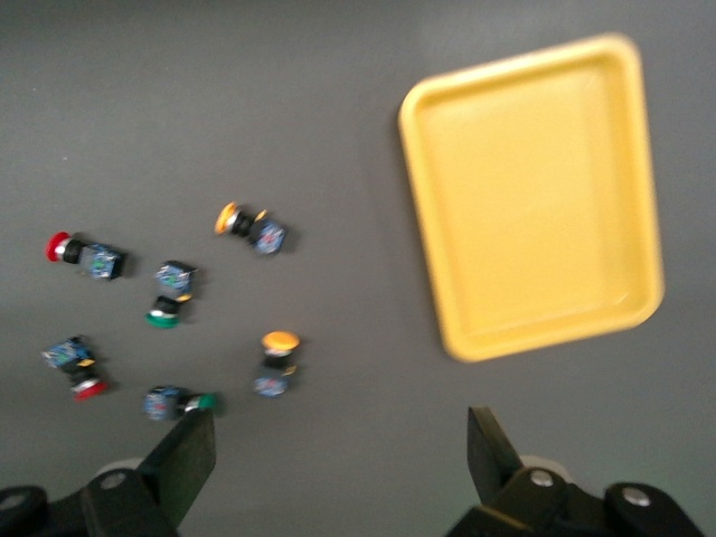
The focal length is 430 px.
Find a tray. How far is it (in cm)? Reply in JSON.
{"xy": [627, 168], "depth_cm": 50.2}
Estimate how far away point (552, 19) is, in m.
0.48
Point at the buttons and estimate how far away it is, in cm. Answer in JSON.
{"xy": [276, 360], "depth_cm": 54.1}
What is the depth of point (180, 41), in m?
0.49
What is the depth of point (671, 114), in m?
0.50
